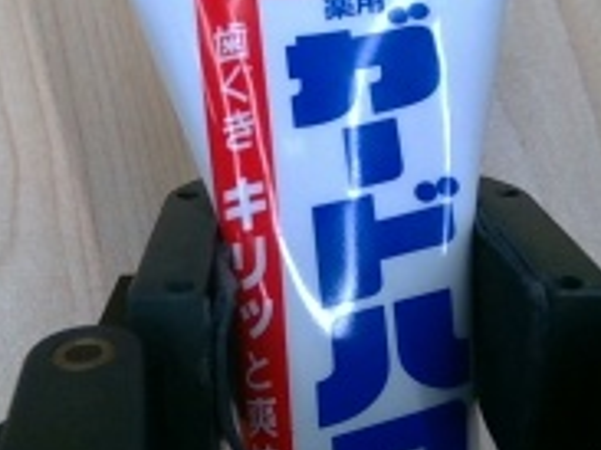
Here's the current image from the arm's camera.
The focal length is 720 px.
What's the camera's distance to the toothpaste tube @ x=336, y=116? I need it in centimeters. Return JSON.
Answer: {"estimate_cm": 7.8}
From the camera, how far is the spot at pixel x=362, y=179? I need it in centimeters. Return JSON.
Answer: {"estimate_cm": 8.0}
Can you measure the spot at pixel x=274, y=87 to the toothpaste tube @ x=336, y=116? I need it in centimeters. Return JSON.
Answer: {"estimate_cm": 0.8}
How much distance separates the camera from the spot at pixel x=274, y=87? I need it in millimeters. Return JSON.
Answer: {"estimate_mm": 77}
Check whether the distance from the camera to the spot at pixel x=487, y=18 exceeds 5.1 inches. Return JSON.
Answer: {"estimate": false}
